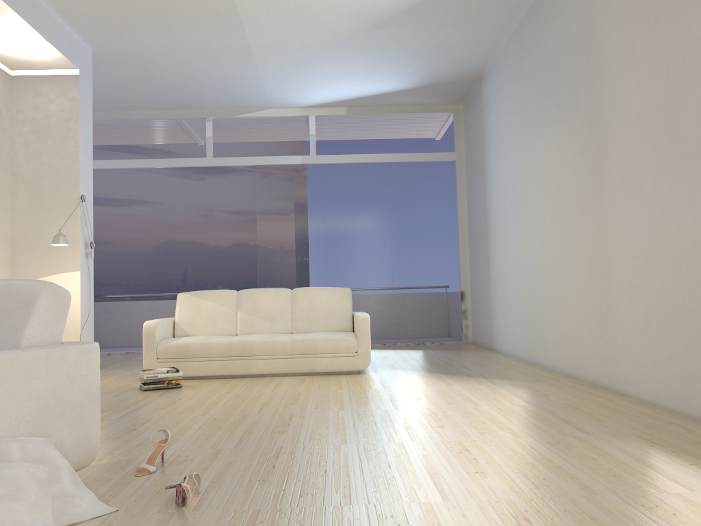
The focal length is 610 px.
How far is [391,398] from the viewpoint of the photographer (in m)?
4.36

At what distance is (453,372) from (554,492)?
3528 millimetres

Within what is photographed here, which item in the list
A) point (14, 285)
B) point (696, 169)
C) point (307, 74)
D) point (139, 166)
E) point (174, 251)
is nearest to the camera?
point (14, 285)

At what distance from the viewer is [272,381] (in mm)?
5442

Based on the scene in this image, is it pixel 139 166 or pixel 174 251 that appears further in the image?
pixel 174 251

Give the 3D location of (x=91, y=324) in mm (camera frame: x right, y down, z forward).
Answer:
(-2808, 664, 6579)

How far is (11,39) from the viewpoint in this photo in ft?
18.6

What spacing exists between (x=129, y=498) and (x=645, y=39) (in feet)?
12.7

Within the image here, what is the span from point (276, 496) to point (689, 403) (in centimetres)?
252

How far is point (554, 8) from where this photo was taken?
211 inches

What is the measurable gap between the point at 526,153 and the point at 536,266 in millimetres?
1181

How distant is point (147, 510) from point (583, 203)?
397 cm

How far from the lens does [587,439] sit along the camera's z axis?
3008 mm

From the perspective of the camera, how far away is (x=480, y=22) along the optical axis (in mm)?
6386

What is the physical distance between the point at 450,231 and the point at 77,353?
717cm

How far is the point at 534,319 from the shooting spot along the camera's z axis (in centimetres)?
613

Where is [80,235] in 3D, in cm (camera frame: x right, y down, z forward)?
(-283, -28, 635)

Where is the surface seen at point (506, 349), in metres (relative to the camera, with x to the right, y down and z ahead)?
(1.84, 1.02, 7.17)

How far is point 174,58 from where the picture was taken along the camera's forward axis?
280 inches

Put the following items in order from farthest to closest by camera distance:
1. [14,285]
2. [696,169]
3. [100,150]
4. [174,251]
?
1. [174,251]
2. [100,150]
3. [696,169]
4. [14,285]

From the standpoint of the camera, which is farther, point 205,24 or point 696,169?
point 205,24

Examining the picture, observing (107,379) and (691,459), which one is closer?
(691,459)

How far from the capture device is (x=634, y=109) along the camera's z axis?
13.1 ft
